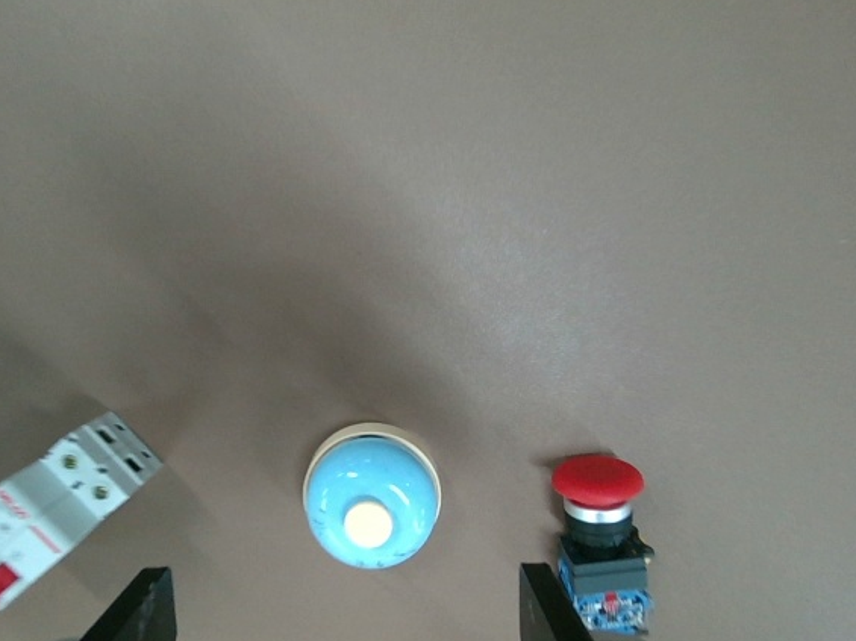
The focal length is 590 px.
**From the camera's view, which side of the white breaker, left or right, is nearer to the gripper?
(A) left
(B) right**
B

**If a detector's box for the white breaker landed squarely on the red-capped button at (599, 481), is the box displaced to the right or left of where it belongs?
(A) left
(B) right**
B

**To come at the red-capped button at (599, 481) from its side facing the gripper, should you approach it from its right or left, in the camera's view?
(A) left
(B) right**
A

